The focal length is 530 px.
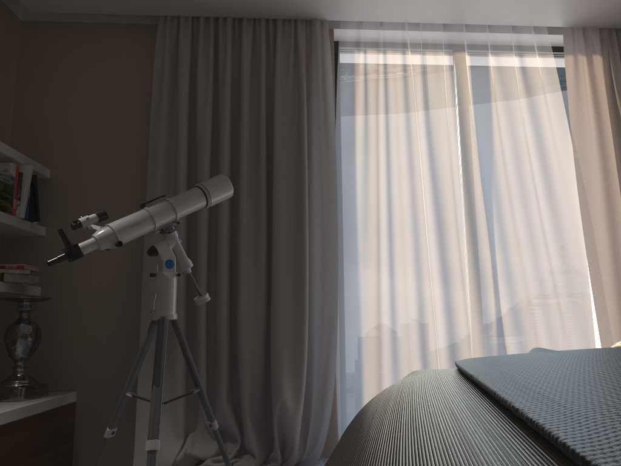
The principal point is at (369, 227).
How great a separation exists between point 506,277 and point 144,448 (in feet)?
6.88

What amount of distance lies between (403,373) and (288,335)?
2.21 feet

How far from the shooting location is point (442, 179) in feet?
10.1

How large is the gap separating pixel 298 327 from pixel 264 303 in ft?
0.74

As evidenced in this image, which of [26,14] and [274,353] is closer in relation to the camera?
[274,353]

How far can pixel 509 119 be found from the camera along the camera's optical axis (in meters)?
3.26

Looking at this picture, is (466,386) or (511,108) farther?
(511,108)

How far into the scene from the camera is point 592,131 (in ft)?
10.8

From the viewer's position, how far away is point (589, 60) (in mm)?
3350

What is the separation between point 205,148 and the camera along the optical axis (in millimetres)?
2940

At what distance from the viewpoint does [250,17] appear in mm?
3168

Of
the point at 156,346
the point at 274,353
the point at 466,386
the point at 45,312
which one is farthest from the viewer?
the point at 45,312

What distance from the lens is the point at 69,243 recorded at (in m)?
2.00

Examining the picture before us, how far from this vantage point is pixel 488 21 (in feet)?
10.7

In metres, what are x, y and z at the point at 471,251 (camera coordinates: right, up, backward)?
(0.60, -0.14, -3.12)

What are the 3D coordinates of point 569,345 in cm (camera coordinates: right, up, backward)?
(114, -67, -305)

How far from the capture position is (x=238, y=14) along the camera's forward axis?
3.13m

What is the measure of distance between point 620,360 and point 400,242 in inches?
87.9

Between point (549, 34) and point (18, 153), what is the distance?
3147 mm

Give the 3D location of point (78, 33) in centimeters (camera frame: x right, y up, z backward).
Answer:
(-172, 115, -315)

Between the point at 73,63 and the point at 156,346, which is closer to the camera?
the point at 156,346

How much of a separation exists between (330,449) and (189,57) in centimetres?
234

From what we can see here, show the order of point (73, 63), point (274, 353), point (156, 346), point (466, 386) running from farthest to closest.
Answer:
point (73, 63) > point (274, 353) > point (156, 346) > point (466, 386)
